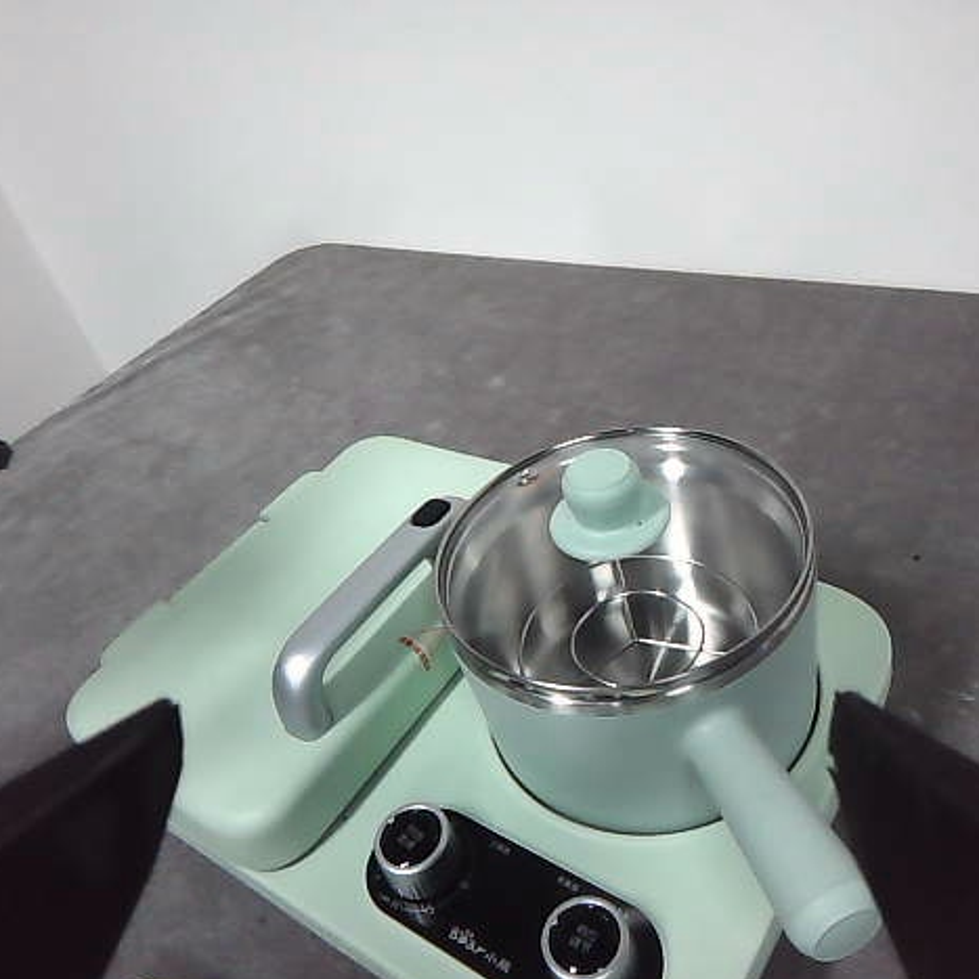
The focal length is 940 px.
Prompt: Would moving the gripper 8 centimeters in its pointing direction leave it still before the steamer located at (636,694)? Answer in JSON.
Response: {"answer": true}

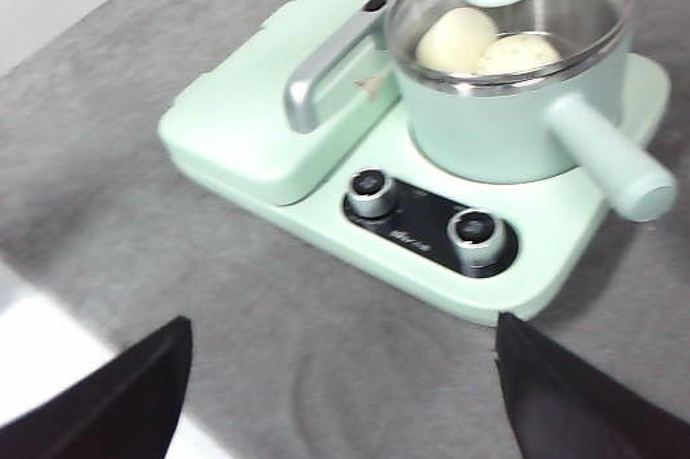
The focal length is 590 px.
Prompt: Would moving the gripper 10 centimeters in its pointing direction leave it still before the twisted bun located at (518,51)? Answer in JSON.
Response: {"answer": true}

